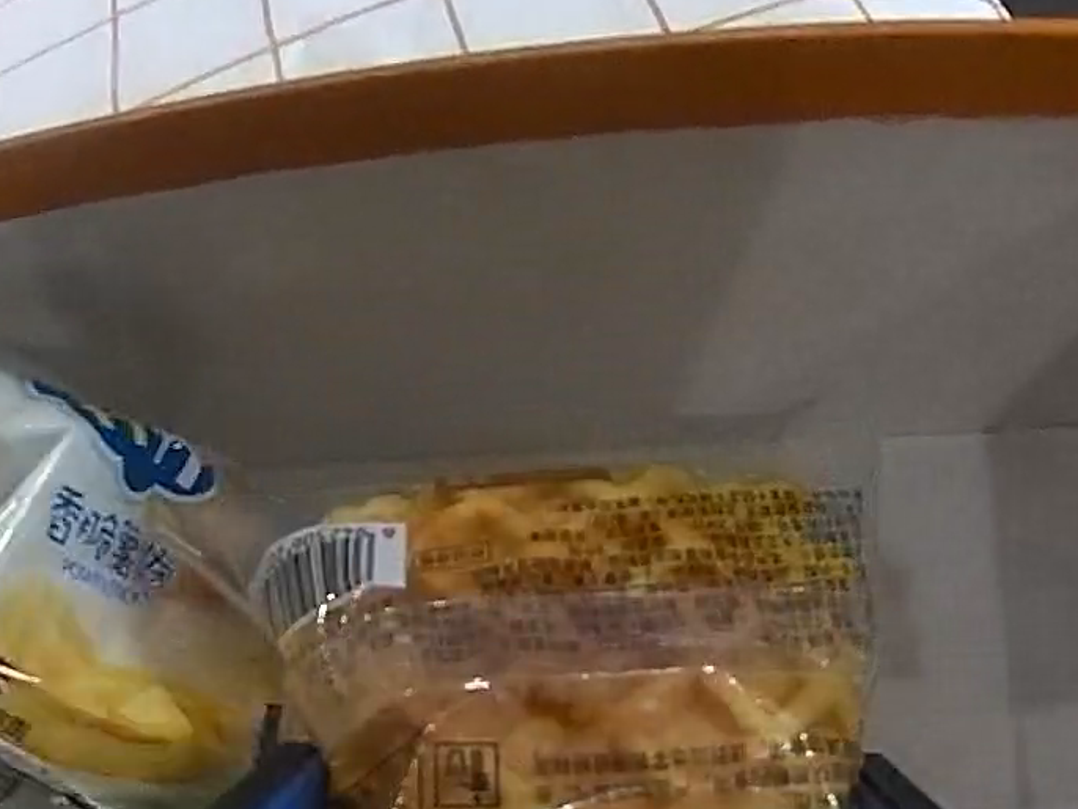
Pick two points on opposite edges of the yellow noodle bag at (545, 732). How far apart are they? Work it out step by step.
Actual size ≈ 6.1 cm
Edges: (328, 751), (862, 706)
Size in pixels = √((862 − 328)² + (751 − 706)²) = 536 px
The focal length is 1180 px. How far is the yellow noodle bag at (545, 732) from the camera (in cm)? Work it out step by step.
Depth = focal length × actual size ÷ size in pixels = 1180 × 6.1 ÷ 536 = 13.4 cm
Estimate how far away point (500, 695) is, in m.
0.128
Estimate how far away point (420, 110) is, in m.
0.140
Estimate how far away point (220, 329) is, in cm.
18.6
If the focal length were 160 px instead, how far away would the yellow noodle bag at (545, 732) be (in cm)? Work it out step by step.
Depth = focal length × actual size ÷ size in pixels = 160 × 6.1 ÷ 536 = 1.8 cm
